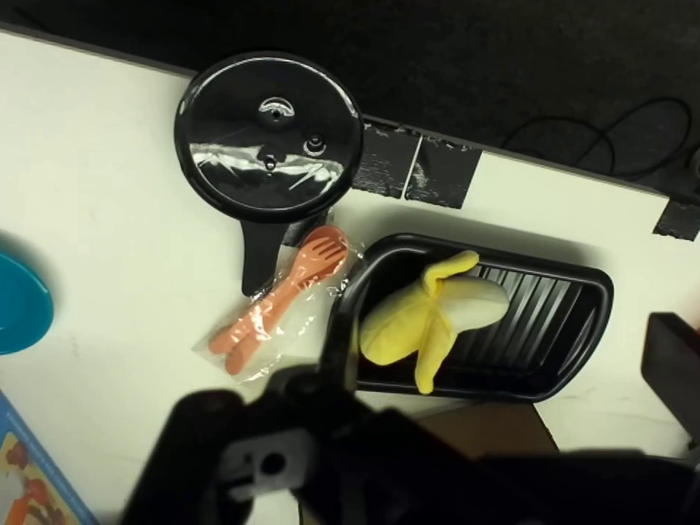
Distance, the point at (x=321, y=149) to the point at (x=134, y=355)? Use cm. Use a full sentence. The distance separating the point at (x=321, y=149) and the point at (x=134, y=355) is roughly 23.3 cm.
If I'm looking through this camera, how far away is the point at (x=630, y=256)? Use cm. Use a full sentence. The camera's distance to the point at (x=630, y=256) comes out to 48.6 cm.
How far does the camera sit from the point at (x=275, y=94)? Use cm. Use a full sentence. Looking through the camera, the point at (x=275, y=94) is about 34.9 cm away.
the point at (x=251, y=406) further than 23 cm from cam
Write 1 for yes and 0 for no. 0
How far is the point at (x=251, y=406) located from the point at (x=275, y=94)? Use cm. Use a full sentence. In the real scene, the point at (x=251, y=406) and the point at (x=275, y=94) are separated by 27.1 cm, point to point.
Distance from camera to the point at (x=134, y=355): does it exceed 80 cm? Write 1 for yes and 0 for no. 0
